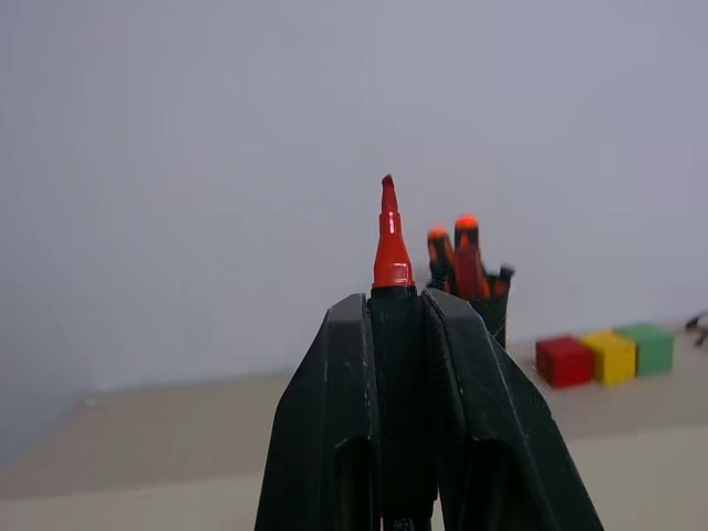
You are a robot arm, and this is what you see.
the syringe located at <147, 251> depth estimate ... not in view
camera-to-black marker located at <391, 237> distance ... 4 in
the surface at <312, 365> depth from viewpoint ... 3 in
